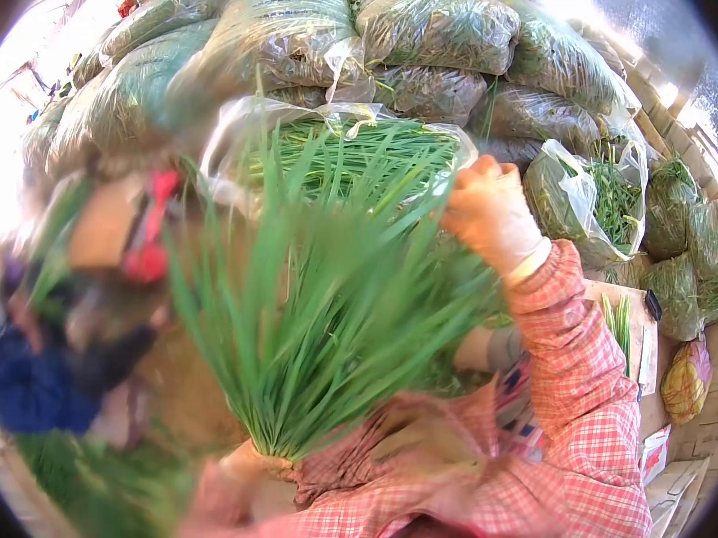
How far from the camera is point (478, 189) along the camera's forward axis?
0.215 metres

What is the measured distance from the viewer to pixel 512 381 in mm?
428

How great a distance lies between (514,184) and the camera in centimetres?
22.1

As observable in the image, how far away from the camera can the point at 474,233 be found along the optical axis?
227 millimetres

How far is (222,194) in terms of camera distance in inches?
21.13

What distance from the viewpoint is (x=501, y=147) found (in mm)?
843

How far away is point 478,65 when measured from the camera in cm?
56.7

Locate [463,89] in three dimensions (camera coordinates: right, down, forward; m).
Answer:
(0.318, -0.545, 0.662)

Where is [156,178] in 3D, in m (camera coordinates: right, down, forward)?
(-0.733, -0.329, 0.762)

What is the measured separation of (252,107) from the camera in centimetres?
49.7

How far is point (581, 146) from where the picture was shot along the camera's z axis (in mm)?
731

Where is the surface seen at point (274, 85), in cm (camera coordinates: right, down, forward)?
(-23.0, -50.3, 60.4)
